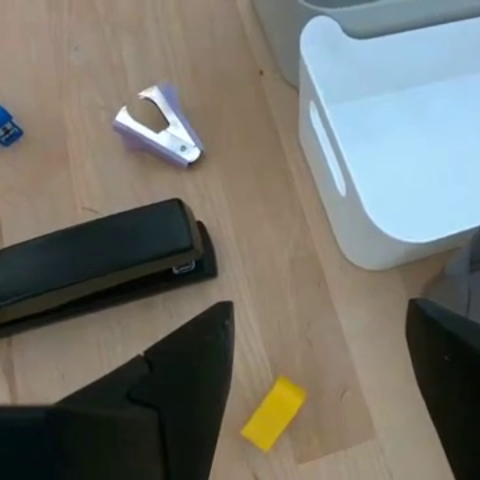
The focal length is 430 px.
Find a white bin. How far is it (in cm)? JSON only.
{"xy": [476, 120], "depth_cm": 31.5}
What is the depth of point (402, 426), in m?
0.244
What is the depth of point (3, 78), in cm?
29.7
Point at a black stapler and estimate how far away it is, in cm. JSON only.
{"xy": [63, 288], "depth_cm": 20.8}
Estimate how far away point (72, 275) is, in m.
0.208
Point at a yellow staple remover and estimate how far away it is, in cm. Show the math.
Location: (275, 410)
Edges: (253, 445), (295, 384)
Apparent size = sqrt((295 - 253)^2 + (445 - 384)^2) = 74 px
Actual size: about 3.8 cm
Distance from the camera = focal length * actual size / apparent size = 430 * 3.8 / 74 = 22.1 cm
